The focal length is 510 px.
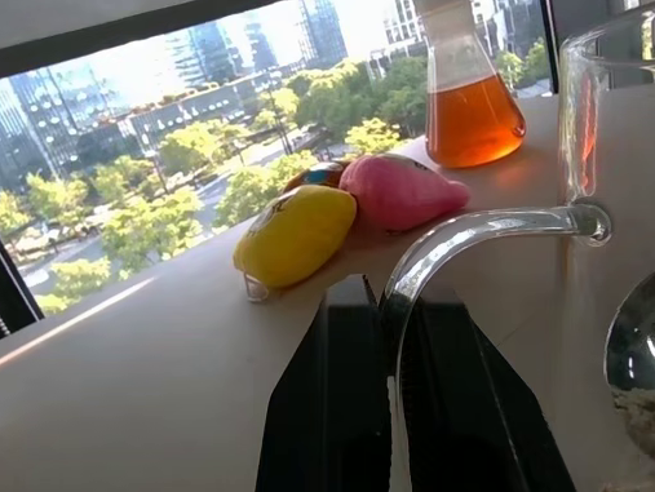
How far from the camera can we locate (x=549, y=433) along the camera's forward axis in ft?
0.21

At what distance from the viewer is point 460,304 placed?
0.264 feet

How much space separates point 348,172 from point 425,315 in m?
0.33

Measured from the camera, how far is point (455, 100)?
0.47 meters

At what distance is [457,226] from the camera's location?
0.303ft

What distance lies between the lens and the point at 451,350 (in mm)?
72

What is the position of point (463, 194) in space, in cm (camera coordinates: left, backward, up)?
(-10.5, -38.7, 4.0)

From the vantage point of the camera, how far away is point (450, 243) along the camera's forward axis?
3.59 inches

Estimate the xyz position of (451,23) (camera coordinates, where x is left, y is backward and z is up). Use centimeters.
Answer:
(-11.2, -45.4, 20.0)

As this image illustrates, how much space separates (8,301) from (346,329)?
0.66 meters

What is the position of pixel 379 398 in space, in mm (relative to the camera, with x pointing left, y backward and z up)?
(-7, -64, -19)

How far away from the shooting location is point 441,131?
495 mm

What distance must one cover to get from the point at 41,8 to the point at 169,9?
0.12 m

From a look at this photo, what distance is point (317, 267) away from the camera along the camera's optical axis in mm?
372

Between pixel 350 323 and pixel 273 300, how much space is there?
0.29m

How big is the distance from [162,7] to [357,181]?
1.077 feet

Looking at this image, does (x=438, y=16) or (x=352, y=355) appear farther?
(x=438, y=16)

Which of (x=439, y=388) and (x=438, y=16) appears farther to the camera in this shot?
(x=438, y=16)

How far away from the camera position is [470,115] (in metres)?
0.47

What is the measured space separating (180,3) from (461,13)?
30.5cm
